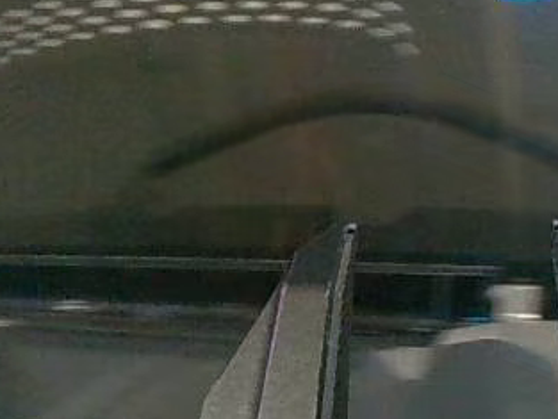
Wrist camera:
closer one (the spot at pixel (295, 355), the spot at pixel (530, 216)): The spot at pixel (295, 355).
the spot at pixel (501, 18) farther than the spot at pixel (291, 362) by: 21.0 cm.
the spot at pixel (302, 45) observed depth: 33.8 cm.
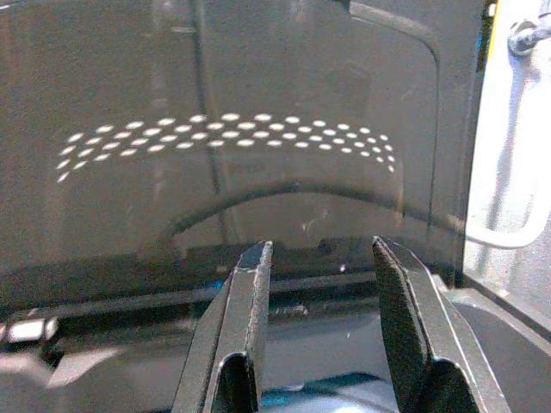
closer one (the spot at pixel (318, 194), the spot at pixel (194, 24)): The spot at pixel (194, 24).
the spot at pixel (142, 231) farther than the spot at pixel (73, 37) by: 5.2 cm.
the spot at pixel (215, 128) observed depth: 26.0 cm.
